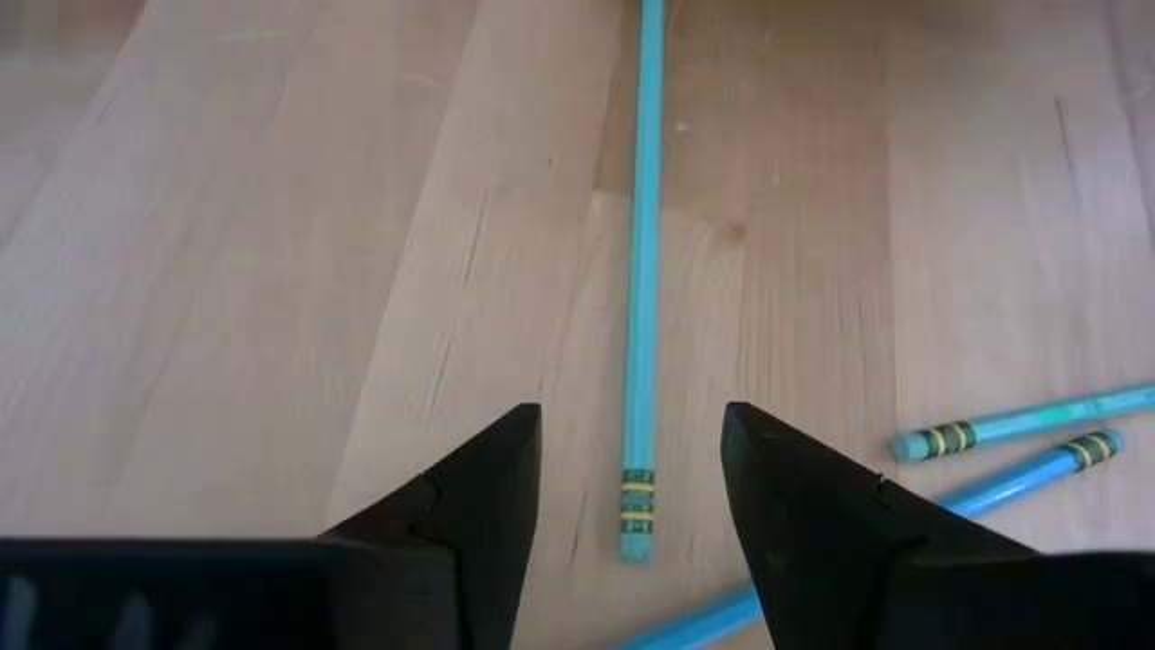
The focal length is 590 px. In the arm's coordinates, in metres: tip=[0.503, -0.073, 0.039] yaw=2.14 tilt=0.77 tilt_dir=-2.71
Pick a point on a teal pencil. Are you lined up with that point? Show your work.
Teal pencil: pixel (639, 306)
Spot straight below the gripper: (602, 471)
Offset right in the image ≈ 0.009 m
Offset up in the image ≈ 0.044 m
Image right, in the arm's axes = (cos(yaw), sin(yaw)) = (cos(2.14), sin(2.14)) = (-0.539, 0.842)
Image up, in the arm's axes = (-sin(yaw), cos(yaw)) = (-0.842, -0.539)
Move = offset right * image right + offset up * image up = 0.009 * (-0.539, 0.842) + 0.044 * (-0.842, -0.539) = (-0.042, -0.016) m
New position = tip + move = (0.503, -0.073) + (-0.042, -0.016) = (0.461, -0.089) m
Length of the move = sqrt((-0.042)^2 + (-0.016)^2) = 0.045 m
Lined up (within 0.02 m)? 0.045 >= 0.02, so no
